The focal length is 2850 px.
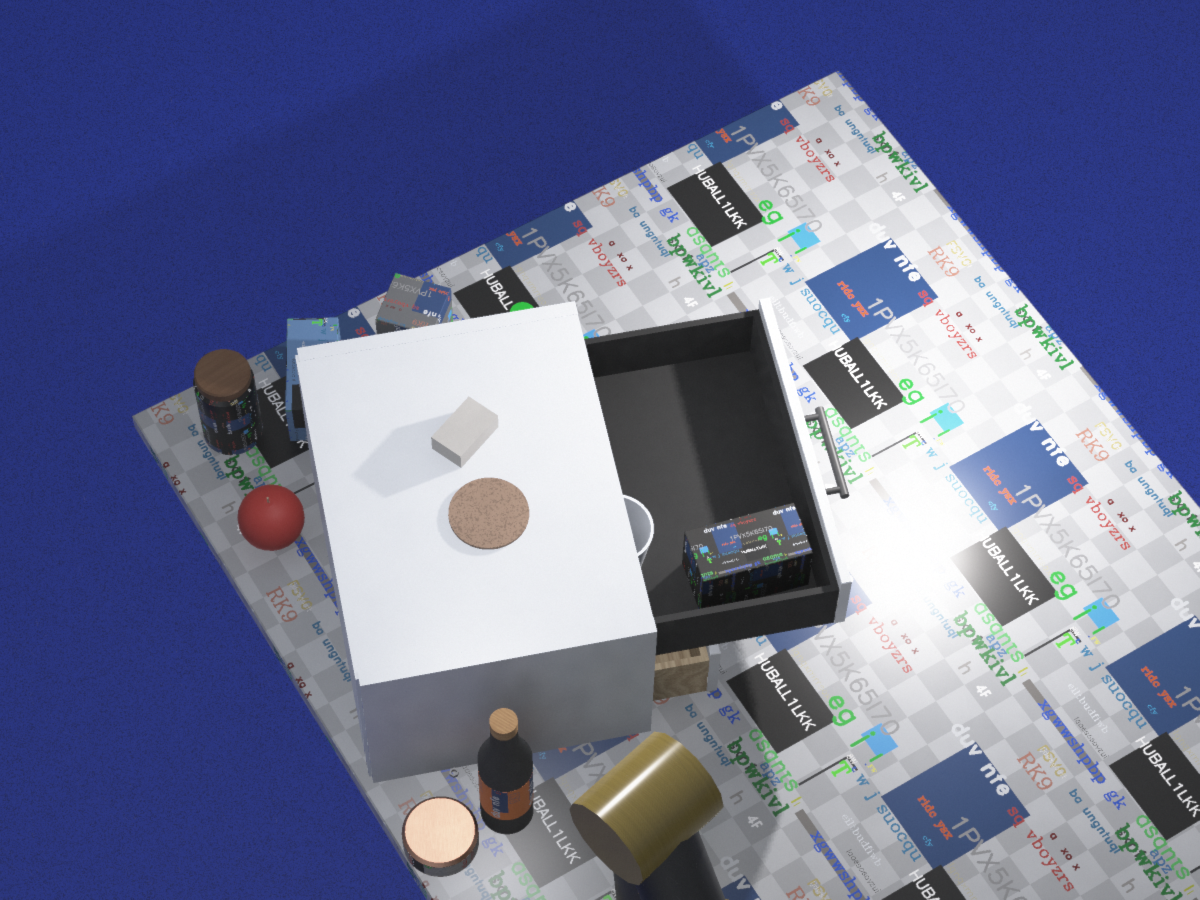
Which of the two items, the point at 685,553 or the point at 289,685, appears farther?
the point at 289,685

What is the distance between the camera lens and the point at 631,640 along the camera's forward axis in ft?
10.005

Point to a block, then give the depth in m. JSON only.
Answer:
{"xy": [464, 432], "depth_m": 3.141}

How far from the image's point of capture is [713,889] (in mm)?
2801

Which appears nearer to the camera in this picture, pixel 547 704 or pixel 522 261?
pixel 547 704

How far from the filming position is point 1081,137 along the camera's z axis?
4788mm

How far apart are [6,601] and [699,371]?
143.7cm

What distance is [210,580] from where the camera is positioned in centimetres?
433.5

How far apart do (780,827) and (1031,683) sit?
13.67 inches

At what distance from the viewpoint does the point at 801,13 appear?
491.8cm

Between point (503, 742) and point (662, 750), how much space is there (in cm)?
29.1

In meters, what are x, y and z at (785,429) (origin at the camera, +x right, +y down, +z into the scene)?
(0.210, -0.023, 3.224)

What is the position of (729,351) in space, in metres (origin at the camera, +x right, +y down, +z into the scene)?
(0.152, -0.116, 3.354)

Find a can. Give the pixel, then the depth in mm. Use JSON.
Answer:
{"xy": [440, 836], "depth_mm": 3149}

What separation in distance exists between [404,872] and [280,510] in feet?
3.109

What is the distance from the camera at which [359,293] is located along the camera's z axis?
181.43 inches

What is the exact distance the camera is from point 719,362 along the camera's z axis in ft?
11.004

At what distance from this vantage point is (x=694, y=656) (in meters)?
3.253
